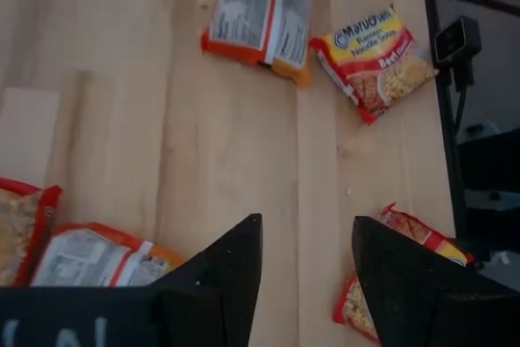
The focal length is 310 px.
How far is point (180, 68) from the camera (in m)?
0.321
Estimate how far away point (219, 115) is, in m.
0.321
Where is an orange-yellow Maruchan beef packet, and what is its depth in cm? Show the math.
Pixel: (376, 64)
Endpoints: (350, 25), (402, 97)
Size in pixels = sqrt((402 - 350)**2 + (97 - 25)**2) = 89 px
True size ~ 10.2 cm
Distance from the camera = focal length * true size / size in pixels = 310 * 10.2 / 89 = 35.5 cm
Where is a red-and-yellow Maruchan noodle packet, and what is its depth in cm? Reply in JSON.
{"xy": [95, 256], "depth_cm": 23.4}
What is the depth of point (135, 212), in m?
0.278
